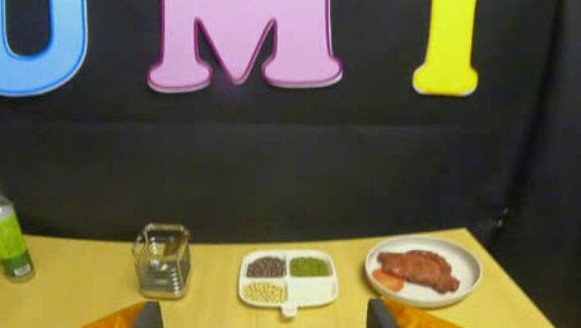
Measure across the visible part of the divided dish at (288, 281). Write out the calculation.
Actual size ≈ 16.5 cm
Edges: (237, 283), (338, 283)
Size in the image = 338 − 237 = 101 px
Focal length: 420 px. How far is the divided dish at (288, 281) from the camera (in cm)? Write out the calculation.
Depth = focal length × actual size ÷ size in the image = 420 × 16.5 ÷ 101 = 68.6 cm
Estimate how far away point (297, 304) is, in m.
0.590
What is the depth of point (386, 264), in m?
0.674
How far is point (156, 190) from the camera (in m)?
0.824
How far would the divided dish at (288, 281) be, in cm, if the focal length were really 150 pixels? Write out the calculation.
Depth = focal length × actual size ÷ size in the image = 150 × 16.5 ÷ 101 = 24.5 cm
